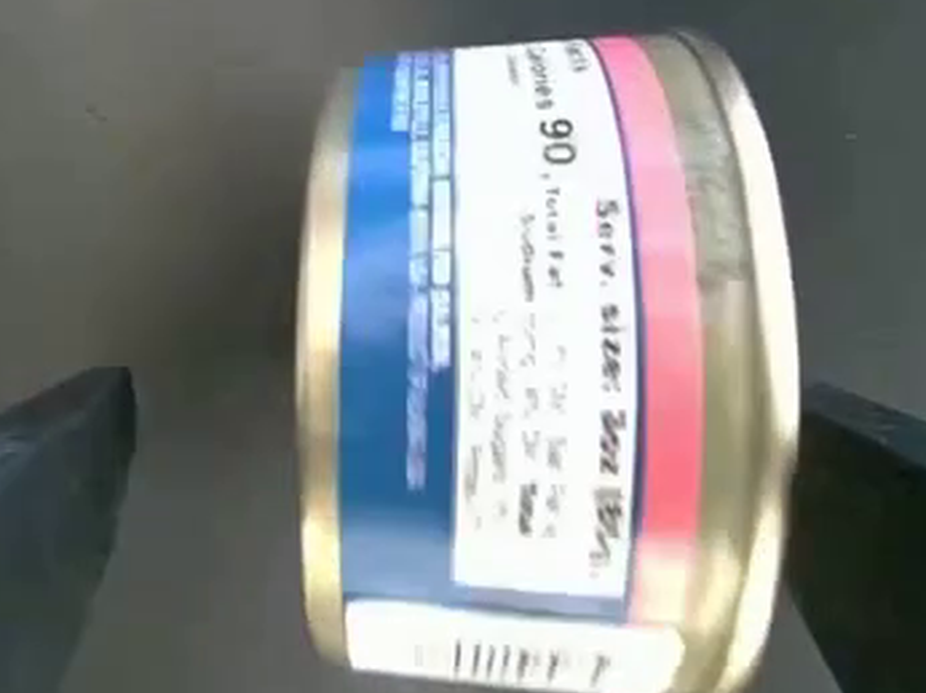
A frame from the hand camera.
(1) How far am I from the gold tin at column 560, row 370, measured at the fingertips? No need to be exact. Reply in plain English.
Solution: Measured at the fingertips, my distance to the gold tin at column 560, row 370 is 3 cm.
